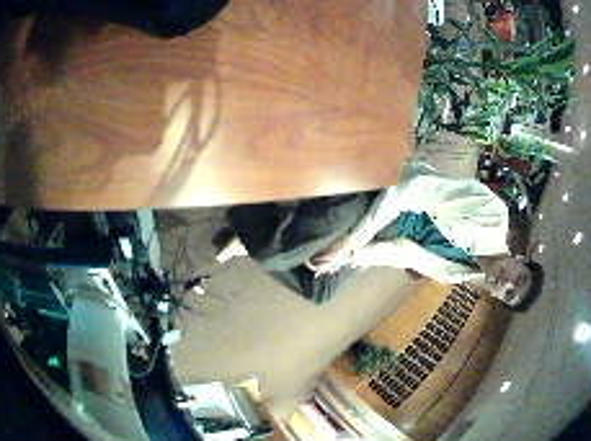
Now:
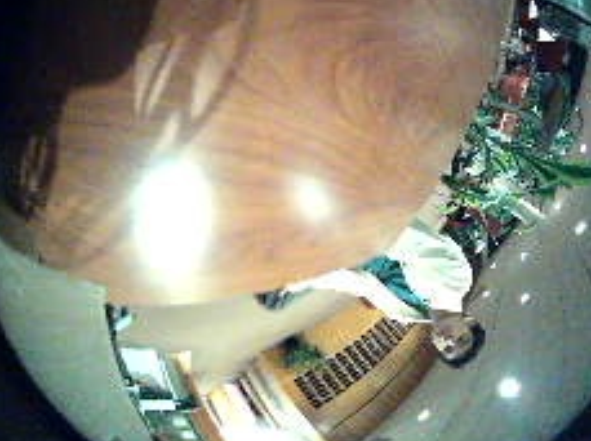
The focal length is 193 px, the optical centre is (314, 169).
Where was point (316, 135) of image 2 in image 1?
[255, 47]
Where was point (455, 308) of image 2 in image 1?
[501, 248]
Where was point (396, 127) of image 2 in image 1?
[321, 40]
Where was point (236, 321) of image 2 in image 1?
[295, 335]
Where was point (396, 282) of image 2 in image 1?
[433, 240]
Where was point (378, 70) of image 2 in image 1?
[284, 6]
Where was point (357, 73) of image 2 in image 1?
[269, 10]
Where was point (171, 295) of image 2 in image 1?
[180, 189]
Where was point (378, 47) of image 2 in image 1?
out of view
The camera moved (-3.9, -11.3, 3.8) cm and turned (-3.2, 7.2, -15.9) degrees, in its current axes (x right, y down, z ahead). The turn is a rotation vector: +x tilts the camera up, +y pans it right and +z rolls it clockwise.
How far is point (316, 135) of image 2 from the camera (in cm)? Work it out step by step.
In image 1: (255, 47)
Lens distortion: too large to triangulate
Estimated depth ≈ 10.3 cm
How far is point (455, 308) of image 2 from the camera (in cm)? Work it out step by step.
In image 1: (501, 248)
Lens distortion: too large to triangulate
Estimated depth ≈ 50.2 cm
